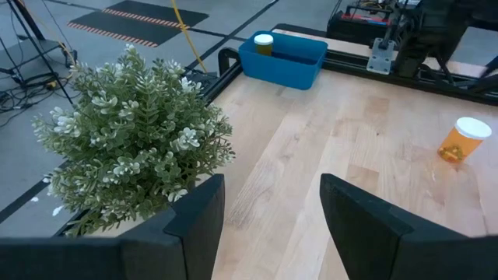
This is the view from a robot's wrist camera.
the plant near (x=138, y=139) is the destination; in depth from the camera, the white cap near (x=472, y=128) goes closer
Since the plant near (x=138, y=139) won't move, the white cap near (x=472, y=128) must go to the left in the image to meet it.
